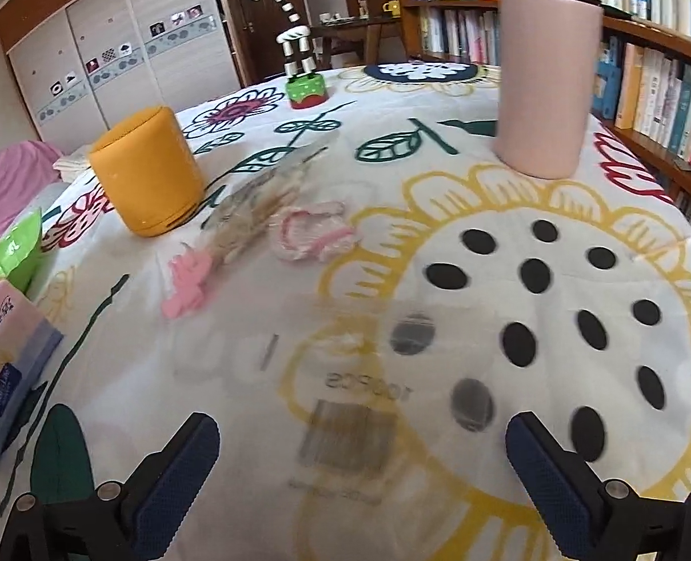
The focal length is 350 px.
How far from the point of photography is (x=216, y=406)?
133mm

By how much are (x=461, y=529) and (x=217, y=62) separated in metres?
3.72

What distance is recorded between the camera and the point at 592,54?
13.6 cm

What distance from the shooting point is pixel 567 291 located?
138mm

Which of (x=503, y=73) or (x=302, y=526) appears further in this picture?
(x=503, y=73)

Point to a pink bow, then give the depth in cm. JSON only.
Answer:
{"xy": [188, 288], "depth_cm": 17.3}

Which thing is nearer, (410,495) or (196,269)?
(410,495)

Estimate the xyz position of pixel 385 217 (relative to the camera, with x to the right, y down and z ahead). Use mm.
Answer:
(22, -36, 195)

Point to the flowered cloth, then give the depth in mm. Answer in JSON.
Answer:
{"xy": [492, 492], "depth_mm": 92}

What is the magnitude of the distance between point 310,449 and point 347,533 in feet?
0.11

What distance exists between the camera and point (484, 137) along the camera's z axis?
24.8 cm

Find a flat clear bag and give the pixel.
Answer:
[363, 397]

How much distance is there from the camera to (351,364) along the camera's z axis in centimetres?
13.6

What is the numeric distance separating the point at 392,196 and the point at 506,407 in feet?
0.46

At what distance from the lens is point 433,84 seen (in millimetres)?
365

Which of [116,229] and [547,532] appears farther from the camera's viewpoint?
[116,229]

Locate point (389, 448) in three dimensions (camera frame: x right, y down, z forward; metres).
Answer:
(0.015, 0.058, 0.111)

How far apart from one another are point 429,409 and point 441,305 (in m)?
0.05

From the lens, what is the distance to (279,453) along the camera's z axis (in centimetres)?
11.6

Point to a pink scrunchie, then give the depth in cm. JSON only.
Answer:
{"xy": [311, 237], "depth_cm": 18.9}

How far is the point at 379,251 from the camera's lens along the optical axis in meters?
0.18
